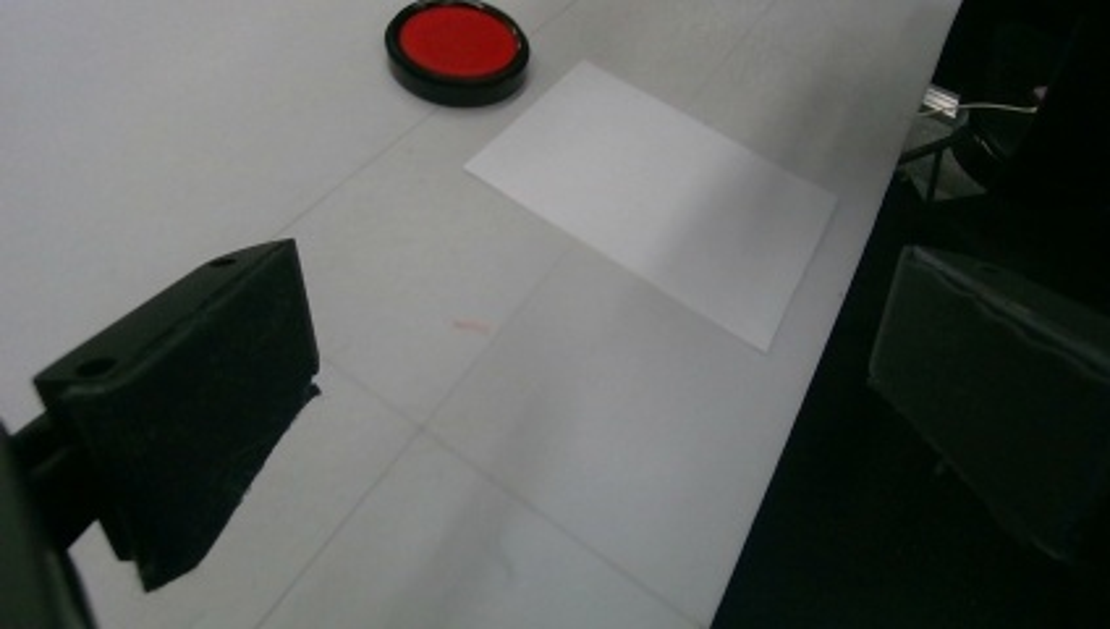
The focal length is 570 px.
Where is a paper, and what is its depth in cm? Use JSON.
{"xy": [658, 190], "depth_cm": 26.1}
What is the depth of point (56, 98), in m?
0.23
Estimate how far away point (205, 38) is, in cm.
26.5
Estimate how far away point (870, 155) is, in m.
0.30
